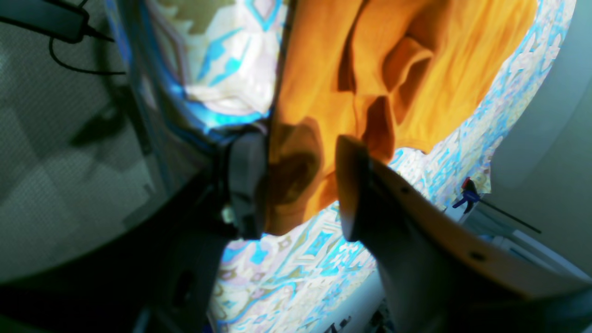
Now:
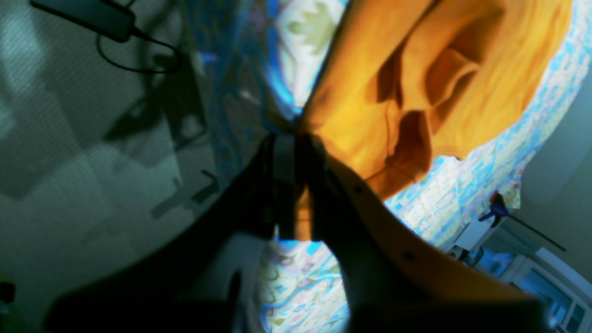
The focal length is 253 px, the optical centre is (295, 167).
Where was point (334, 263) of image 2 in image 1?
[291, 269]
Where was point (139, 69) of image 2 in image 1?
[95, 71]
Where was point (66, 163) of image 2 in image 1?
[21, 176]
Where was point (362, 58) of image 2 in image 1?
moved
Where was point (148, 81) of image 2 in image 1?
[107, 83]
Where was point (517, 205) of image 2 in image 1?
[488, 190]
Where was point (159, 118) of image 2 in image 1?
[122, 123]
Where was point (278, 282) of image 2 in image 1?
[224, 297]
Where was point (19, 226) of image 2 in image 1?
out of view
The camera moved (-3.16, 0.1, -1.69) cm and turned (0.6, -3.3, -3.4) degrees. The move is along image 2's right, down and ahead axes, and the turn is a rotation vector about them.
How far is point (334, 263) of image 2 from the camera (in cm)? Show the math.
Same point in image 1: (291, 269)
Lens distortion: small
Corrected for the turn = (291, 269) rotated by (-0.6, 3.3, 3.4) degrees = (299, 272)
Parallax in x = 299 - 334 = -35 px
Pixels from centre = 299 - 295 = 4 px
Depth = (focal length * move right - pixels from centre * move ahead) / parallax = (253 * (-3.16) - 4 * (-1.69)) / (-35) = (-799.48 - (-6.76)) / (-35) = -792.72 / (-35) = 22.6 cm
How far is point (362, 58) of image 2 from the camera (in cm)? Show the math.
Same point in image 1: it moved, so can't triangulate
Estimated depth ~ 11.0 cm
